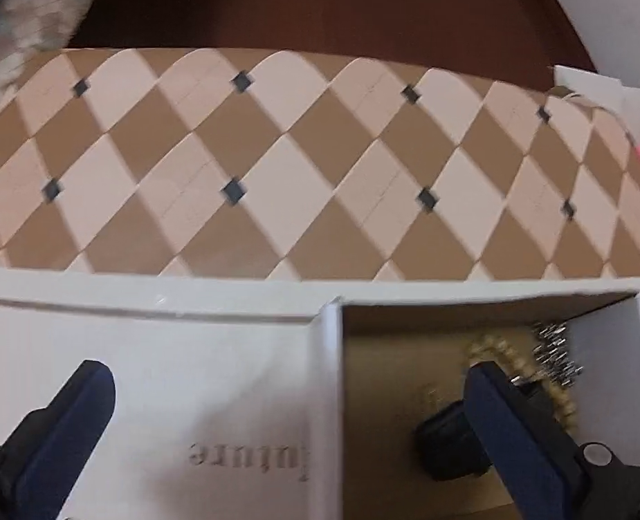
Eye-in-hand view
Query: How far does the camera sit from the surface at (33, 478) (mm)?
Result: about 60 millimeters
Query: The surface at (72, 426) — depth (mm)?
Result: about 81 millimeters
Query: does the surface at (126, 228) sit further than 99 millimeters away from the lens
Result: yep
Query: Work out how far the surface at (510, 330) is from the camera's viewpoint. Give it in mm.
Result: about 241 millimeters
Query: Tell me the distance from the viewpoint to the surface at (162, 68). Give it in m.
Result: about 0.265 meters
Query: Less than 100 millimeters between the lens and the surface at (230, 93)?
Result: nope
